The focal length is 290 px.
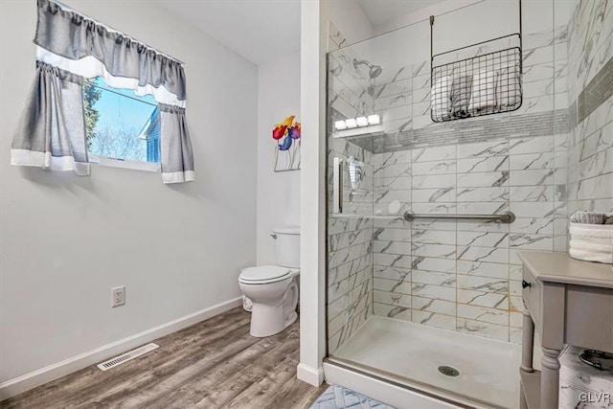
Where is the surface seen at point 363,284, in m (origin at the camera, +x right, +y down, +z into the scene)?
(0.41, 0.57, 2.08)

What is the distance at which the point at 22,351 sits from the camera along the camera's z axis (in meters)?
1.43

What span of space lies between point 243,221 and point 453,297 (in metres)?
1.84

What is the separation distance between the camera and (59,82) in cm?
154

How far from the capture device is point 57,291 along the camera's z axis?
1.55 metres

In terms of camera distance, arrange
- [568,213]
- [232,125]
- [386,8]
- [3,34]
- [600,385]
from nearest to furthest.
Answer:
[600,385]
[3,34]
[568,213]
[386,8]
[232,125]

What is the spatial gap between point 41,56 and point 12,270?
1097mm

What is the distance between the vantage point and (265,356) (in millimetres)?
1776

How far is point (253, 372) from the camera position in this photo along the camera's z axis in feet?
5.29

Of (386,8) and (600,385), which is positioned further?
(386,8)

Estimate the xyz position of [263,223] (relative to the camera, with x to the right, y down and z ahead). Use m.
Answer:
(-0.42, 0.19, 2.85)

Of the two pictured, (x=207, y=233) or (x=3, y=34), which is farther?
(x=207, y=233)

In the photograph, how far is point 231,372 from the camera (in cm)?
161

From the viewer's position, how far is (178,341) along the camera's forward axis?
6.47 ft

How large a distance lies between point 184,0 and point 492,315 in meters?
2.97

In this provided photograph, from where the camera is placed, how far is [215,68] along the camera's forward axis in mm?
2480

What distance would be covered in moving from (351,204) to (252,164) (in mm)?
1356

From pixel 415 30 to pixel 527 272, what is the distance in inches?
71.6

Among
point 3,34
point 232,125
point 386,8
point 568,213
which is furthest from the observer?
point 232,125

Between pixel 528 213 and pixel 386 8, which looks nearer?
pixel 528 213

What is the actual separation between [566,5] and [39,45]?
2.87m

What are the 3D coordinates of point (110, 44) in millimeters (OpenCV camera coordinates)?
(-1200, -980, 1771)

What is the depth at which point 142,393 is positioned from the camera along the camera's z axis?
1.43m
